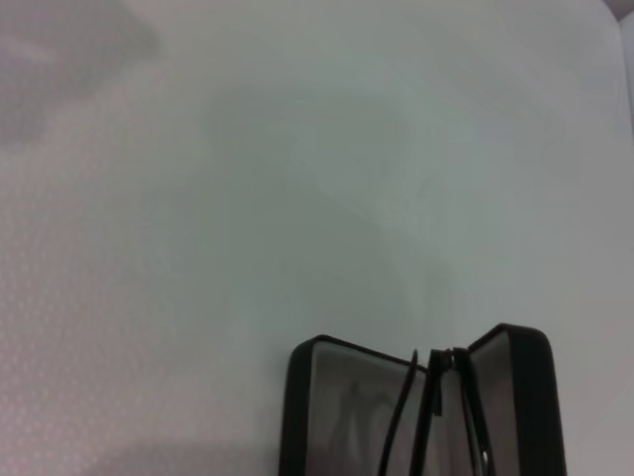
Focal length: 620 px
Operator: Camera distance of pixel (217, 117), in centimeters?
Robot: 23.7 cm
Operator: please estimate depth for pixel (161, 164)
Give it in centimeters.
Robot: 21.6 cm
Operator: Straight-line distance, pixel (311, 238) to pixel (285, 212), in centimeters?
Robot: 1.4 cm
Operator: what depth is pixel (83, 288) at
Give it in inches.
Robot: 7.4 in
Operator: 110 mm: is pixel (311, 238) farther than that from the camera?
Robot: Yep
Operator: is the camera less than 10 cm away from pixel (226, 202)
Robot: Nope
